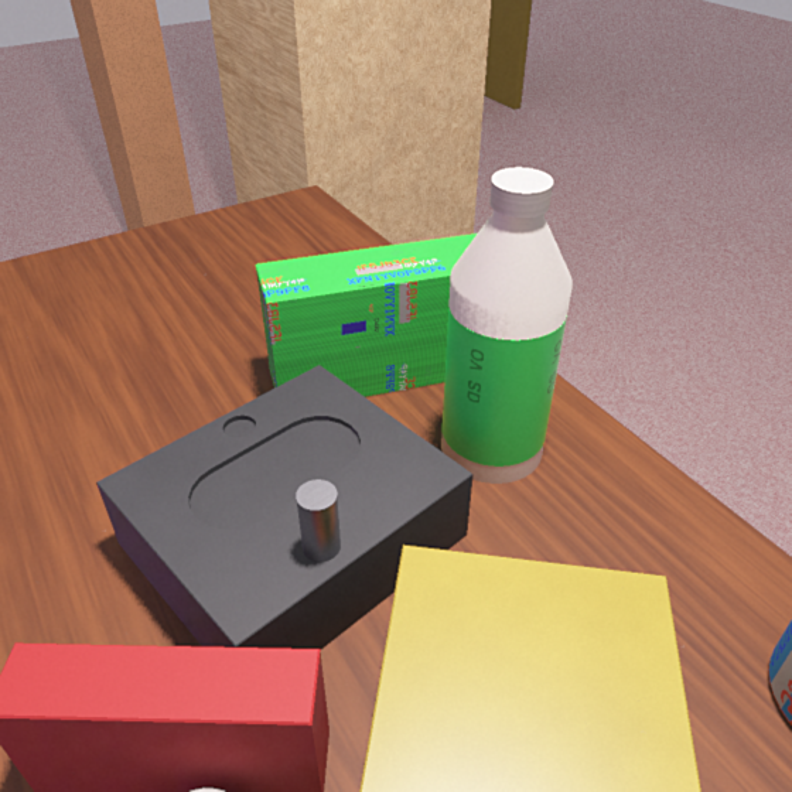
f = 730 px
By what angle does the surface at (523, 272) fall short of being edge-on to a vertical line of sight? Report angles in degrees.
29
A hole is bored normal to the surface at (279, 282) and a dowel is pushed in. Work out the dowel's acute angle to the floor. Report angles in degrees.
90
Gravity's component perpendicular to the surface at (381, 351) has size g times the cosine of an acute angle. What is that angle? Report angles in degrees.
90
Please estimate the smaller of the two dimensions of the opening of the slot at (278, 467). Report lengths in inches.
2
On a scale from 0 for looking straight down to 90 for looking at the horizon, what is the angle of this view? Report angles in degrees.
50
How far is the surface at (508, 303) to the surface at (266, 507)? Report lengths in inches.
6
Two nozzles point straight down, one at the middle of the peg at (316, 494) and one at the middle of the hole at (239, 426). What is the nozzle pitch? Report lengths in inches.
4
